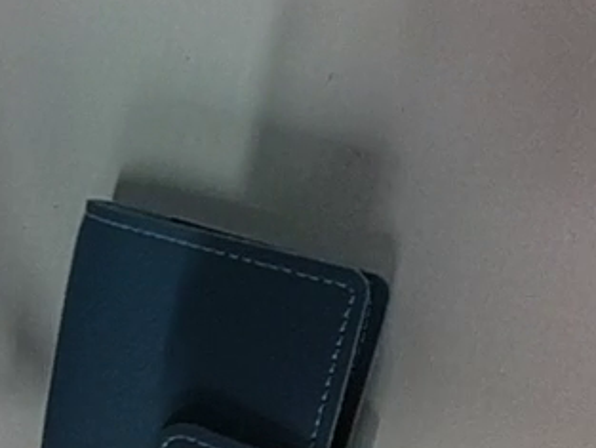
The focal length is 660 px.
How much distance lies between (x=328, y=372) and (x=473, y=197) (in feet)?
0.164

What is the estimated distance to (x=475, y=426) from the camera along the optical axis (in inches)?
5.56

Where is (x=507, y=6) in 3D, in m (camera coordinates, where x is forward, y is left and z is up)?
(0.141, -0.049, 0.050)

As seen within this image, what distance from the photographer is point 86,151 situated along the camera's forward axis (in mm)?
176

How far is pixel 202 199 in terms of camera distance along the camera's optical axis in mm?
164

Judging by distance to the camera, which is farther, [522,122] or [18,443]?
[18,443]

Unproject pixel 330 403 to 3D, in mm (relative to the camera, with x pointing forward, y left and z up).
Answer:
(133, -7, -37)

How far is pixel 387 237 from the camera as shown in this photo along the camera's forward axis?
0.489 ft

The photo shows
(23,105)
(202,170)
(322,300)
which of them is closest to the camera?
(322,300)

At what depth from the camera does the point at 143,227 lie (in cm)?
14.9

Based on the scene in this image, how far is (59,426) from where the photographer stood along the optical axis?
0.511 feet

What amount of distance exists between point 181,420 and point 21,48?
0.123 m

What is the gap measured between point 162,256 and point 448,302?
6.5 cm

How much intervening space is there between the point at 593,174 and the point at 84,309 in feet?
0.404

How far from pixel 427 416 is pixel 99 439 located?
7.9cm

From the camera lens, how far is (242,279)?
0.460 feet

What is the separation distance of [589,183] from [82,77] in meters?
0.137

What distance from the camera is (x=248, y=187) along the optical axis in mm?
160

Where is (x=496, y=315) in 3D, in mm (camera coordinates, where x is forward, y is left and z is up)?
(141, -44, -20)

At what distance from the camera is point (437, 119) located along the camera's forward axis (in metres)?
0.146

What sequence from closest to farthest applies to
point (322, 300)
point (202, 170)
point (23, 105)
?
1. point (322, 300)
2. point (202, 170)
3. point (23, 105)

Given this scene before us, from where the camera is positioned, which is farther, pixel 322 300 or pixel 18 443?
pixel 18 443
